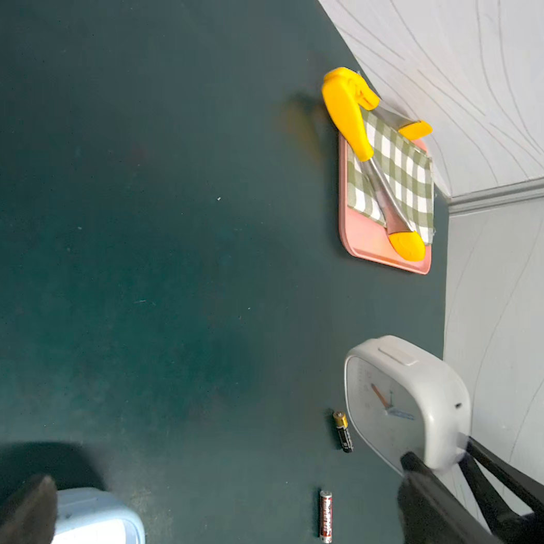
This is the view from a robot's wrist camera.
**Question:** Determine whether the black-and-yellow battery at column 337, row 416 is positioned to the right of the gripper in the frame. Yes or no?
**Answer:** yes

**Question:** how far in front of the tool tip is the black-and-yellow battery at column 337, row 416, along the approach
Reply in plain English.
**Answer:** To be level with the black-and-yellow battery at column 337, row 416, the gripper must still advance 246 millimeters.

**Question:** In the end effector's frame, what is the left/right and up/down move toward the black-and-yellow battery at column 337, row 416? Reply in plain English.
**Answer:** To line the gripper up with the black-and-yellow battery at column 337, row 416 in its own frame, it should move 129 millimeters right and 207 millimeters down.

